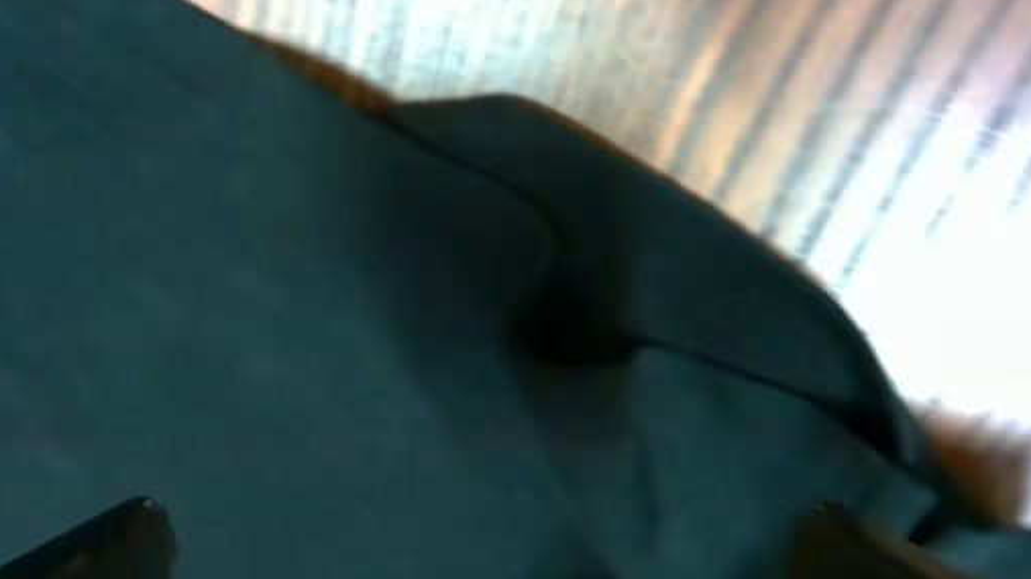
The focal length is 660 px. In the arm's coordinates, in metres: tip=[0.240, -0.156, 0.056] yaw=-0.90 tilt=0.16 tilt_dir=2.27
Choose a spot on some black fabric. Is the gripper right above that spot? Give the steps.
Black fabric: at (487, 404)
Where the gripper would land: (526, 327)
Error right in the image ≈ -0.009 m
Error up in the image ≈ -0.022 m
Image right, in the arm's axes = (cos(yaw), sin(yaw)) = (cos(-0.90), sin(-0.90)) = (0.622, -0.783)
Image up, in the arm's axes = (-sin(yaw), cos(yaw)) = (0.783, 0.622)
Move = error right · image right + error up · image up = -0.009 · (0.622, -0.783) + (-0.022) · (0.783, 0.622) = (-0.023, -0.007) m
Target = tip + move = (0.240, -0.156) + (-0.023, -0.007) = (0.217, -0.163) m
Distance to move = √((-0.023)² + (-0.007)²) = 0.024 m
Lined up (within 0.02 m)? 0.024 ≥ 0.02, so no
